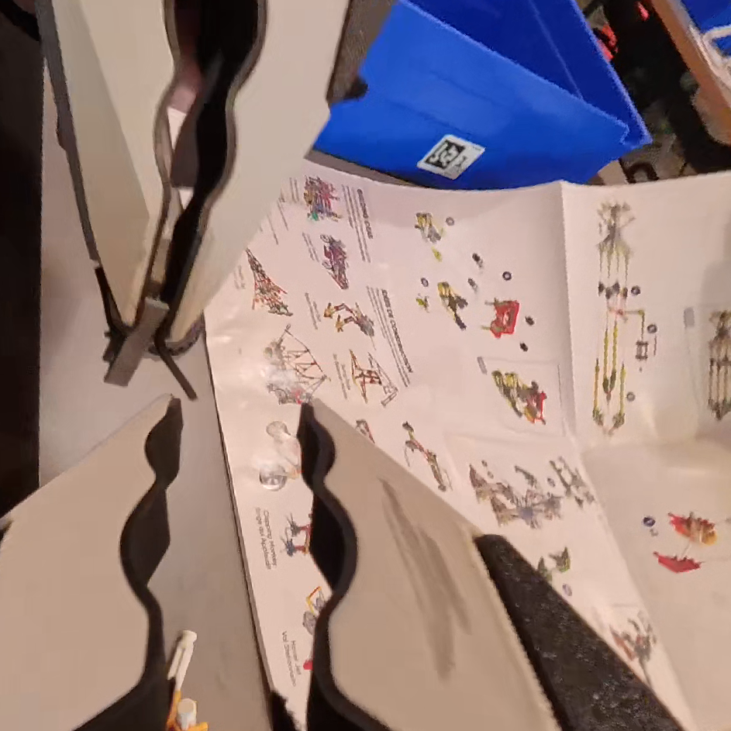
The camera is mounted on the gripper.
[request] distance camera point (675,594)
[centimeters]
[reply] 41.2 cm
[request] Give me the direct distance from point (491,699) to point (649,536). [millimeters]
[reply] 407 mm
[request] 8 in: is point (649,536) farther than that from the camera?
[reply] yes
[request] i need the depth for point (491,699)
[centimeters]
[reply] 6.8 cm
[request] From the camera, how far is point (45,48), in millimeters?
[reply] 127 mm
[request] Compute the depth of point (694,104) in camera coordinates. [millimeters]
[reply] 2330 mm
